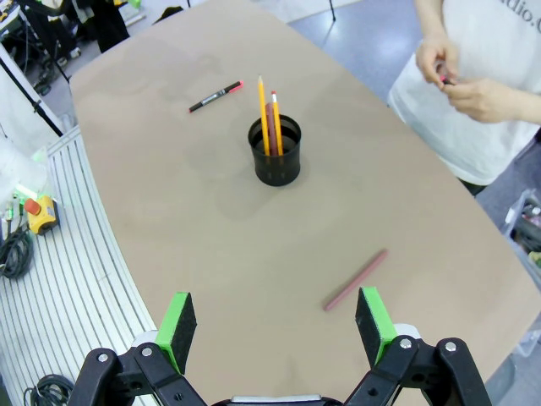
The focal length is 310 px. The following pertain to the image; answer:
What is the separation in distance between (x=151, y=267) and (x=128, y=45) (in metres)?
0.685

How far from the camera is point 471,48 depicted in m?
0.440

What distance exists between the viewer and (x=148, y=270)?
49.3 centimetres

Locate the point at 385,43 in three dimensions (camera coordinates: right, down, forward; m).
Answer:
(0.911, -1.324, 2.056)

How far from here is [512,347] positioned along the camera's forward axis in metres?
0.385

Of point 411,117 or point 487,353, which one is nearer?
point 487,353

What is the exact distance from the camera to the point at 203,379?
419 mm

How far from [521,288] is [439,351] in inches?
21.39

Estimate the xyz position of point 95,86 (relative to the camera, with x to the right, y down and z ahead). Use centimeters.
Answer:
(-47.6, -33.8, 69.2)

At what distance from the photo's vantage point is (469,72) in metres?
0.474

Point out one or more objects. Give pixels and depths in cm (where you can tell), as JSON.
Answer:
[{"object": "black mesh pen holder", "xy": [275, 150]}, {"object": "pinkish-brown pen", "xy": [355, 279], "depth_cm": 46.0}]

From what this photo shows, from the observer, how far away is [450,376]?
2.91 inches

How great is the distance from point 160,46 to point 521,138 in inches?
36.87

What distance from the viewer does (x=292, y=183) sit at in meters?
0.537

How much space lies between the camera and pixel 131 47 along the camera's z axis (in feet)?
2.447

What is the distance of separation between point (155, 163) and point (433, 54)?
55.3 centimetres

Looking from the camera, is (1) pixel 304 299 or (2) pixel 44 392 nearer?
(1) pixel 304 299
